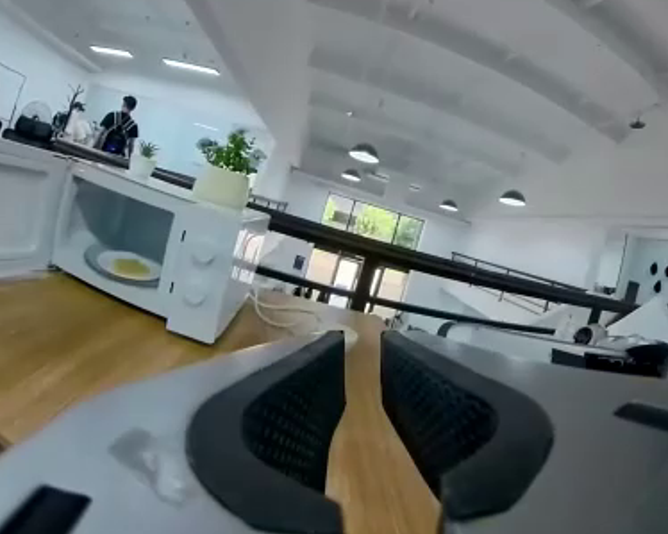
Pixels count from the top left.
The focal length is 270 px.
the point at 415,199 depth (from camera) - 19.2 feet.
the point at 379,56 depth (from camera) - 9.9 feet.
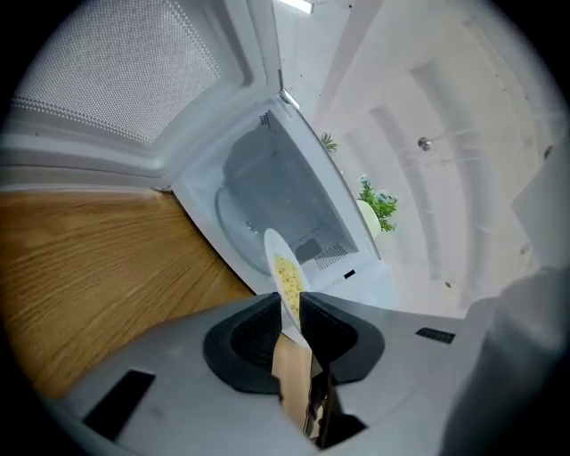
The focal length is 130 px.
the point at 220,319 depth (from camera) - 0.2 feet.
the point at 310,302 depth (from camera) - 0.3 feet.
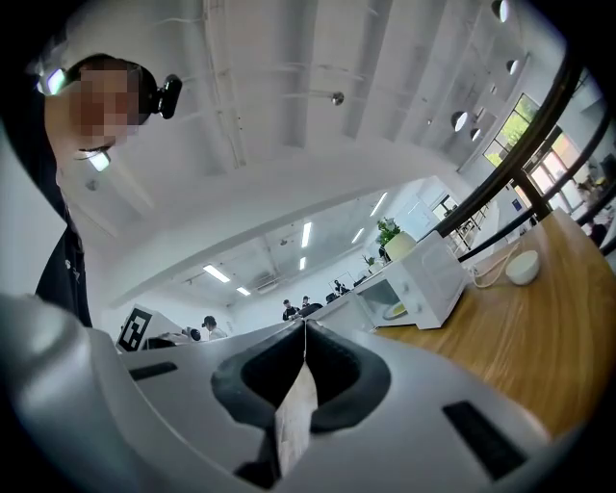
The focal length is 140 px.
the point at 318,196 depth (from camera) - 6.2 feet.
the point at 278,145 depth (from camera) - 7.4 feet.
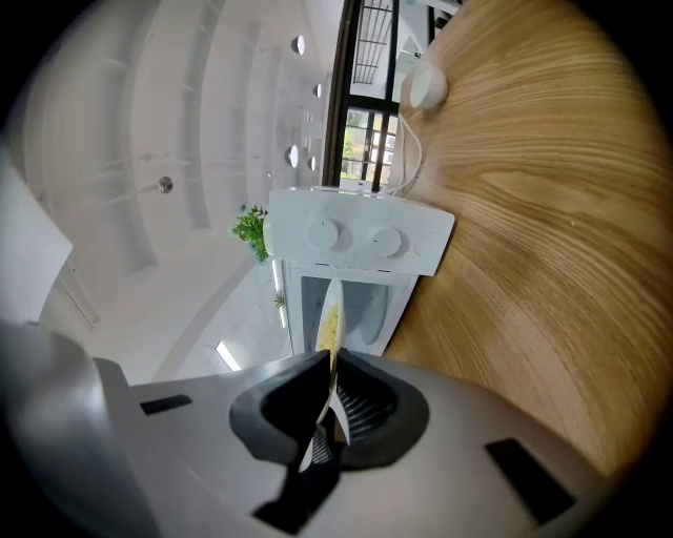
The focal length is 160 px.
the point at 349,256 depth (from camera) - 0.7 feet.
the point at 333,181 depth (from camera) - 1.6 feet.
